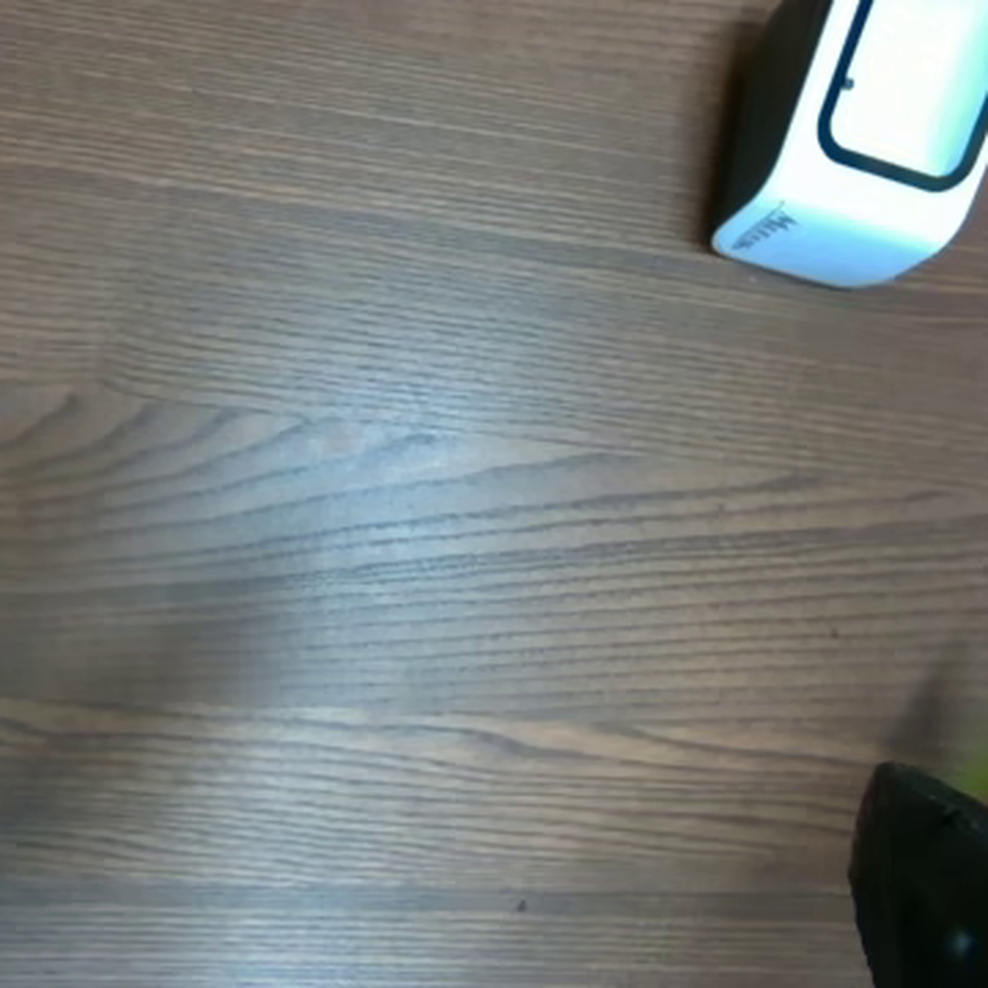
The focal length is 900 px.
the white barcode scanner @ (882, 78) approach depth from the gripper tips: 31.0 centimetres
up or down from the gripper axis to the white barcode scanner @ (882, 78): up
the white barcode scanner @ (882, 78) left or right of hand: right
